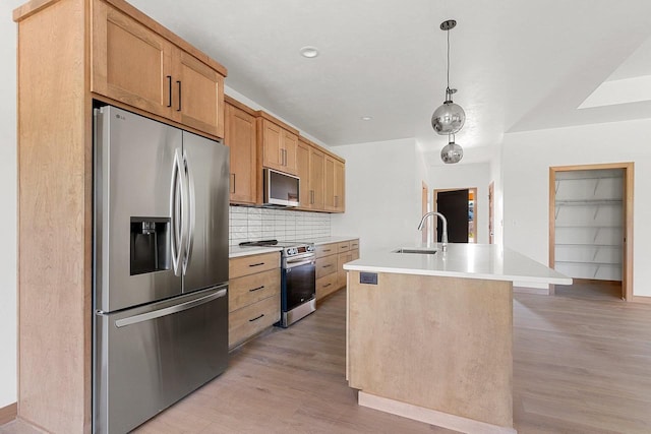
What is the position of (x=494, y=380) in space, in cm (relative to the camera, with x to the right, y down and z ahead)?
(88, 85, 162)

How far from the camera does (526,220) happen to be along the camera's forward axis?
16.3 feet

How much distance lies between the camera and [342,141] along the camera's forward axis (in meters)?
5.66

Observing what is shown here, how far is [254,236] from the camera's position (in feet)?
12.6

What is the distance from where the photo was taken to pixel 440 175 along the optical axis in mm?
8508

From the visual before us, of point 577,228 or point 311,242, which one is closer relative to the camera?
point 311,242

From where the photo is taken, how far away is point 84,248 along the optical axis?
1.50 metres

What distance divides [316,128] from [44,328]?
4050 mm

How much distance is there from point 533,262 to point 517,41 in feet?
5.81

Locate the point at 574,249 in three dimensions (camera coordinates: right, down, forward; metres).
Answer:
(4.50, 0.59, 5.64)

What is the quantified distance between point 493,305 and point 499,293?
73 mm

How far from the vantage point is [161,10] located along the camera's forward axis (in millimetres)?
2119

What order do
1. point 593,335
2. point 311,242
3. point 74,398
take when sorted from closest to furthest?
1. point 74,398
2. point 593,335
3. point 311,242

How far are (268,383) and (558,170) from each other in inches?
204

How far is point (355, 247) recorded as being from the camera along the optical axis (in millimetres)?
5500

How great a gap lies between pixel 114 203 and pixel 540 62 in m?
3.51

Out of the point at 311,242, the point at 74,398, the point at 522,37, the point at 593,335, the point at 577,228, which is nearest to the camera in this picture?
the point at 74,398

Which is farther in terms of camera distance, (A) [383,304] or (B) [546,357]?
(B) [546,357]

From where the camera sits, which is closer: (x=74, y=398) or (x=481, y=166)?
(x=74, y=398)

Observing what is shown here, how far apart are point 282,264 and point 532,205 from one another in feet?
13.7

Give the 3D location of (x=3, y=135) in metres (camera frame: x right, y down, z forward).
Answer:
(-1.77, -0.45, 1.71)

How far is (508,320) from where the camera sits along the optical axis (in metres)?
1.60

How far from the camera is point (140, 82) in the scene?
1.75 m
